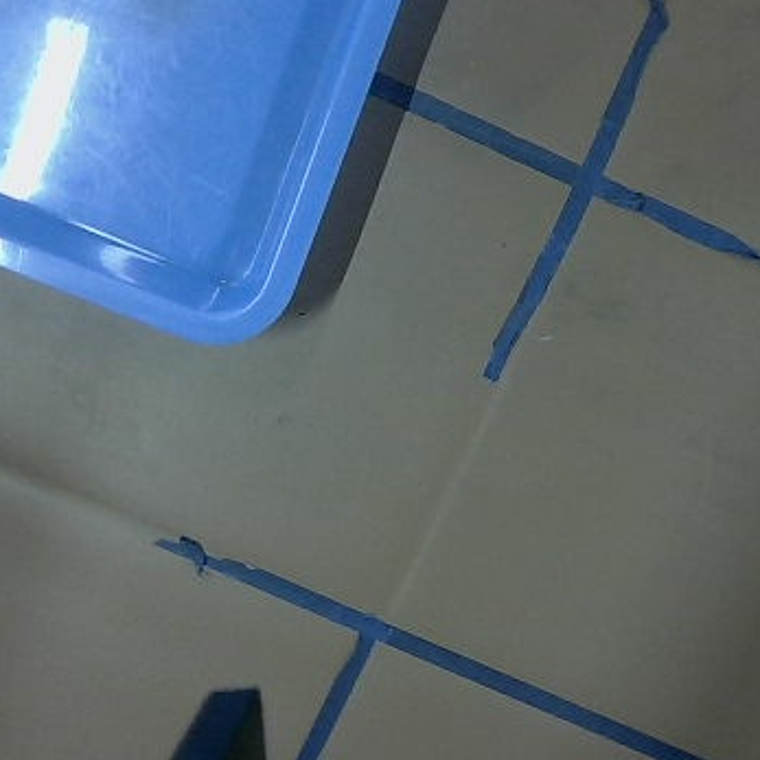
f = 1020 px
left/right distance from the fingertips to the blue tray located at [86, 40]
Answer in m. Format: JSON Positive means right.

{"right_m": -0.191}

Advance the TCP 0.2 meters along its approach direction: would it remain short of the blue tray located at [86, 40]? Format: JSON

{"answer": true}

